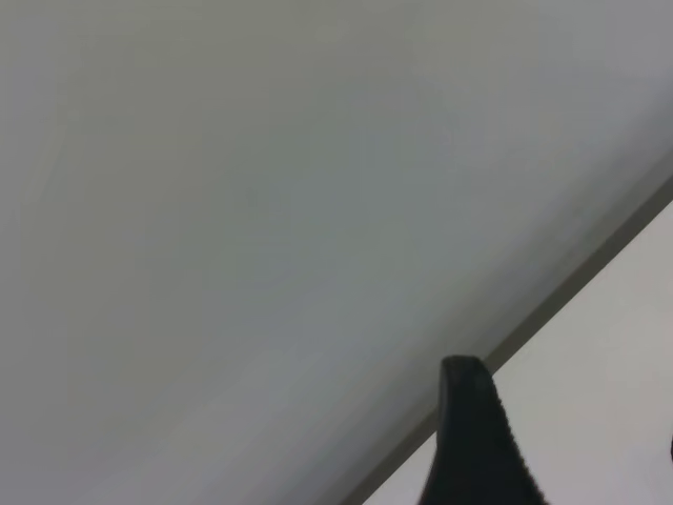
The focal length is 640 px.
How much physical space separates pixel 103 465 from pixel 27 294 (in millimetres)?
170

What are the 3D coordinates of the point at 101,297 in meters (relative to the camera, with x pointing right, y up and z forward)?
(-0.170, -0.026, 0.457)

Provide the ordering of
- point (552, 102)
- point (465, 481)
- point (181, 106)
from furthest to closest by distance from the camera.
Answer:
point (552, 102)
point (181, 106)
point (465, 481)

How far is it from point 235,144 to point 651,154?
44.7 cm

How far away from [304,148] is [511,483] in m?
0.41

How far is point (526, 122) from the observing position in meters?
0.57

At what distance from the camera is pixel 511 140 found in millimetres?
573

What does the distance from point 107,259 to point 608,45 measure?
45.5 cm

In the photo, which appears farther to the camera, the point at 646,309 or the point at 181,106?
the point at 646,309

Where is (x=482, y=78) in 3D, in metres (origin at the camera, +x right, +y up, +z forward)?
(0.112, 0.147, 0.524)

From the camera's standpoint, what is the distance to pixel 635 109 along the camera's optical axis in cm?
63.0

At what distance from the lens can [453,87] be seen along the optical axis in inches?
20.28

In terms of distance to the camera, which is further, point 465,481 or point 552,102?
point 552,102

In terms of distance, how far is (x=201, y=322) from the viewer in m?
0.50

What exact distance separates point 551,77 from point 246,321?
0.33 metres

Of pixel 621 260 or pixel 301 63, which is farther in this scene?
pixel 621 260

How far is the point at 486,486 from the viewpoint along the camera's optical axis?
81 mm

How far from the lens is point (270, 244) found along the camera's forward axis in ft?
1.64

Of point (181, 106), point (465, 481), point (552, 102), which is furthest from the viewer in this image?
point (552, 102)

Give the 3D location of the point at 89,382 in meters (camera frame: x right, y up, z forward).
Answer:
(-0.189, -0.091, 0.484)

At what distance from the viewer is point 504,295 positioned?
0.66 m

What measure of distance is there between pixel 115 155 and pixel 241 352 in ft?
0.64

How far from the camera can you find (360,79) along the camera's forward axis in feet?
1.55
